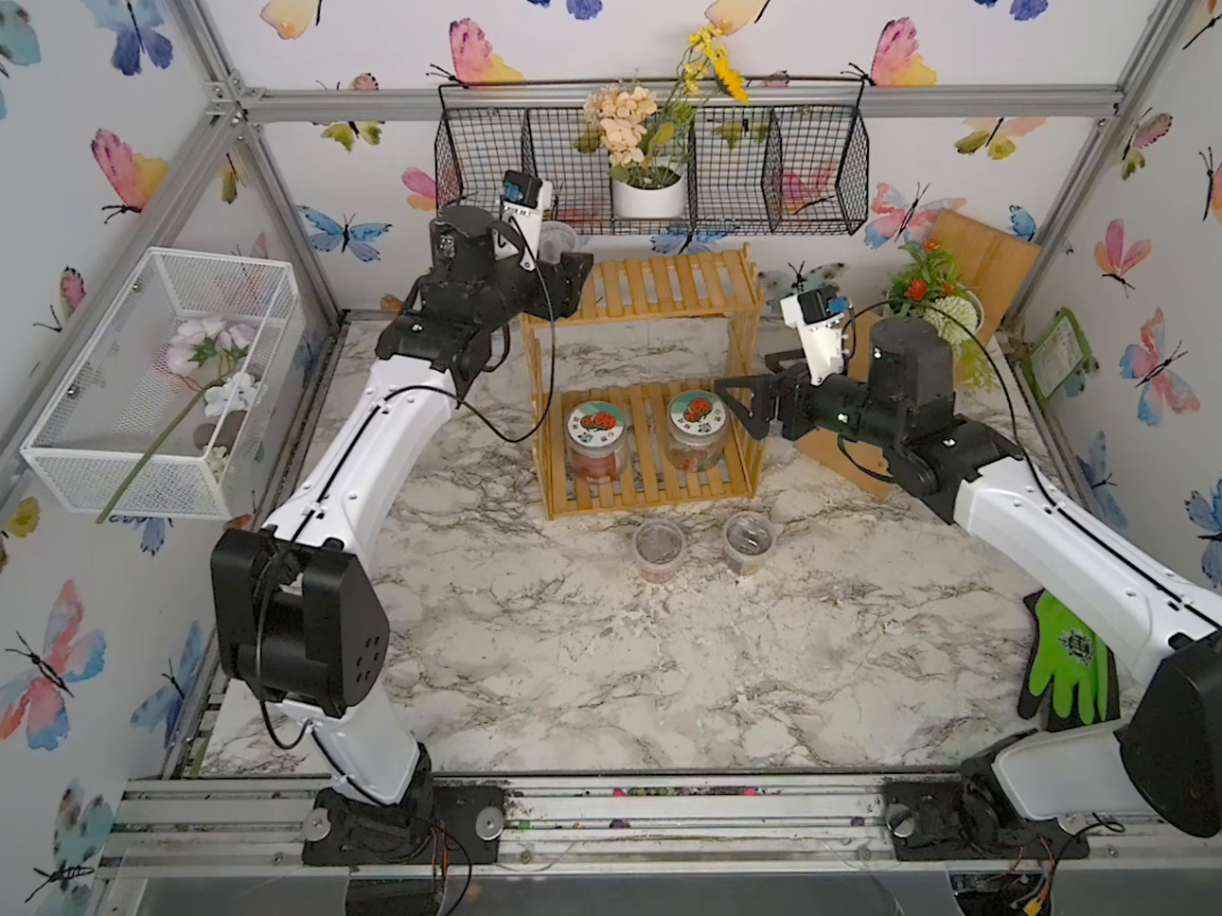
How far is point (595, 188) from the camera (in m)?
0.933
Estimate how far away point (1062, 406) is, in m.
1.145
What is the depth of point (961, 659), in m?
0.867
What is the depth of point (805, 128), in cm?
96.3
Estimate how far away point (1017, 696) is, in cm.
83.7
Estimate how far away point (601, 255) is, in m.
0.825
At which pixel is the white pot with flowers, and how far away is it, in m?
(641, 137), 0.844 m
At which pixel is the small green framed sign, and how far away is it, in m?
(1053, 361), 1.151 m
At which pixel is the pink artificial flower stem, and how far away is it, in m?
(204, 351), 0.759 m
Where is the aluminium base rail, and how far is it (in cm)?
(788, 825), 76.2 cm
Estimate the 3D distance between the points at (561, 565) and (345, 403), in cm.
45.0
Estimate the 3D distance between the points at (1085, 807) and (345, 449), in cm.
63.1
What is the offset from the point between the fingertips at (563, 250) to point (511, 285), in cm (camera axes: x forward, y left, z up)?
-12.0, 3.9, -5.7
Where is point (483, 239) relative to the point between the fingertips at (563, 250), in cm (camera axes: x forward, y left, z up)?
-19.9, 5.0, -2.7
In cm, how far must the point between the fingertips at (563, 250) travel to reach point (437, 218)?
21.6
